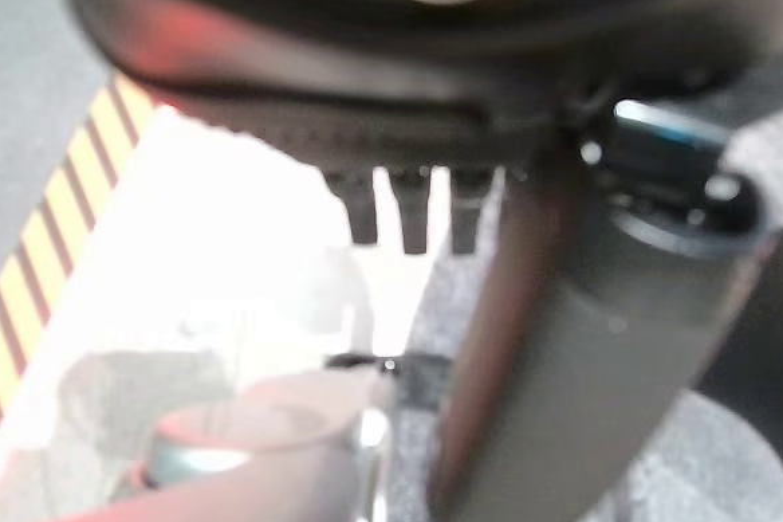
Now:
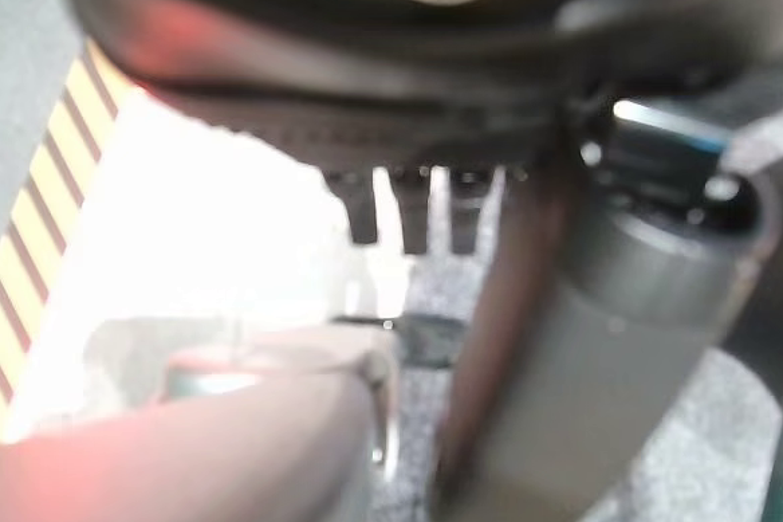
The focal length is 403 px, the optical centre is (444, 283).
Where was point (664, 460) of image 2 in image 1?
[666, 518]
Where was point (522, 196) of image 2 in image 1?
on the gripper
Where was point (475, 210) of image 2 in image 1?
on the gripper
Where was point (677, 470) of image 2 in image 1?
out of view
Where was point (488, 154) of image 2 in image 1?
on the gripper
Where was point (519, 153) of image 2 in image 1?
on the gripper
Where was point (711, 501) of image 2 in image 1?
out of view
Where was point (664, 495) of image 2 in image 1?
out of view
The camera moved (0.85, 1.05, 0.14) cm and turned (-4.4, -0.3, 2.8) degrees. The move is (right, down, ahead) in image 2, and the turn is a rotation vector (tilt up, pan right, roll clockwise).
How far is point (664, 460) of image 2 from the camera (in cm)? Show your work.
In image 1: (666, 518)
Lens distortion: small
Corrected for the turn = (666, 518) rotated by (4.4, 0.3, -2.8) degrees = (670, 468)
Shift in y = 468 - 460 = 8 px, too small to triangulate
Estimated depth: about 50.2 cm
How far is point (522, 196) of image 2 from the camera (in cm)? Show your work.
In image 1: it moves with the camera, so can't triangulate
Estimated depth: about 6.5 cm
